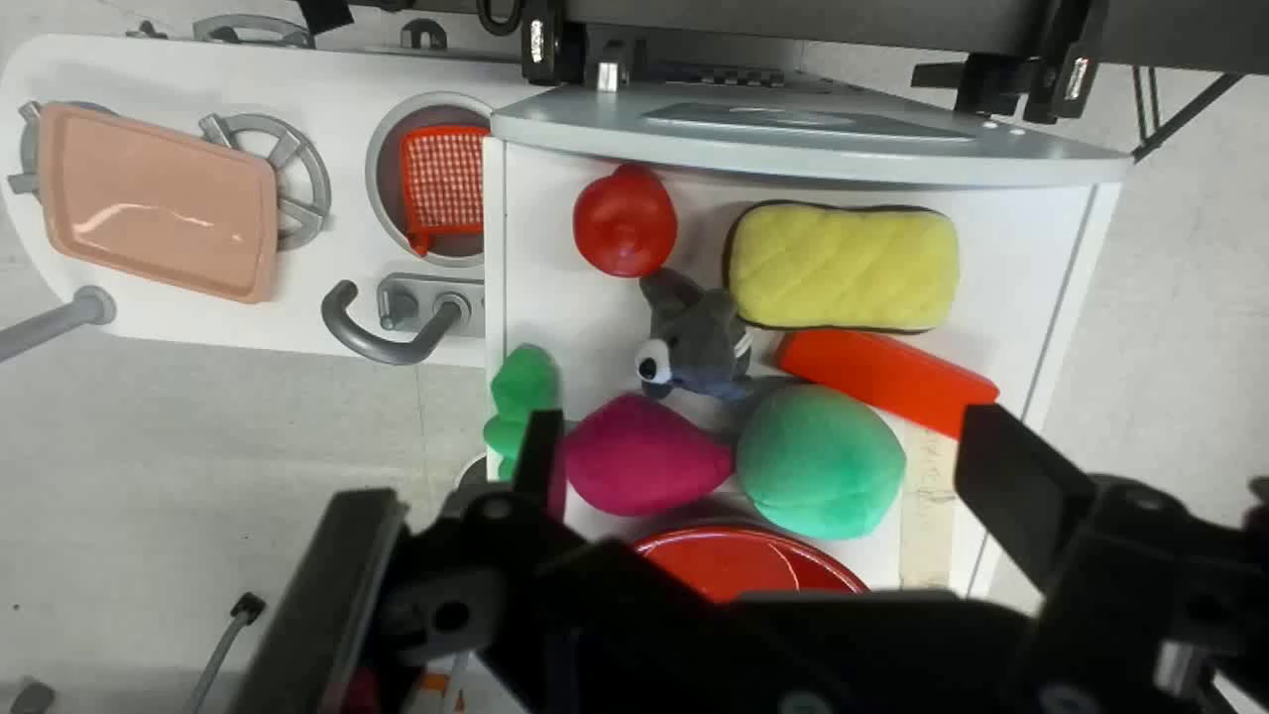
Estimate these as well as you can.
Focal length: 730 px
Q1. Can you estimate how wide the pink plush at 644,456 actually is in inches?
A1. 2.4 inches

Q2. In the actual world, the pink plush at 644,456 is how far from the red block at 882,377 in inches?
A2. 4.3 inches

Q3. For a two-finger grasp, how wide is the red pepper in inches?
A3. 1.6 inches

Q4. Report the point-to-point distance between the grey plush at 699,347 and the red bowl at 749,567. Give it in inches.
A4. 6.0 inches

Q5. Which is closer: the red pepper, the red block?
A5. The red pepper

